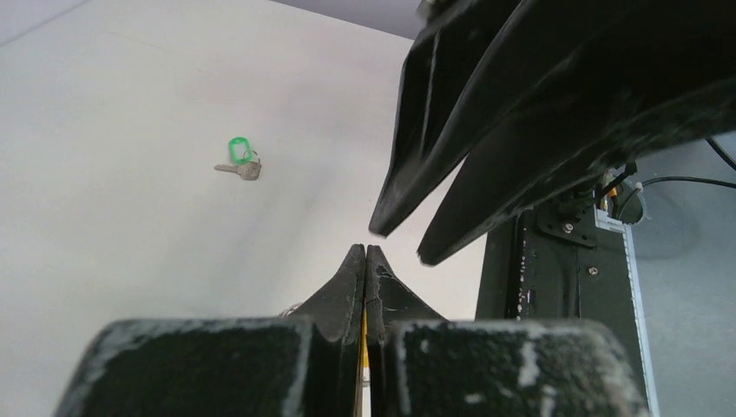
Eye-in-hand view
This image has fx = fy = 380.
Prompt: between the point at column 293, row 286 and the green-headed metal key at column 240, row 159 which is further from camera
Response: the green-headed metal key at column 240, row 159

Prompt: What's the distance from my viewpoint to the point at column 73, row 239?
Response: 35.8 centimeters

Prompt: How far away does the point at column 183, row 194 sit from the point where this was shot?
Response: 40.5 centimeters

Prompt: the depth at the point at column 697, row 342?
Response: 36.8 centimeters

Prompt: Is the point at column 141, row 137 further back in the scene than the point at column 126, row 69?
Response: no

Prompt: If you measured straight from the green-headed metal key at column 240, row 159 to the point at column 73, row 239 with a ruler, what would you get?
Response: 18.1 centimeters

Prompt: Can you tell if the point at column 698, row 212 is more than 80 centimeters away from the camera?
Response: no

Prompt: How much is the distance from the point at column 293, row 286 to the point at column 697, row 342?
Response: 40.2 centimeters

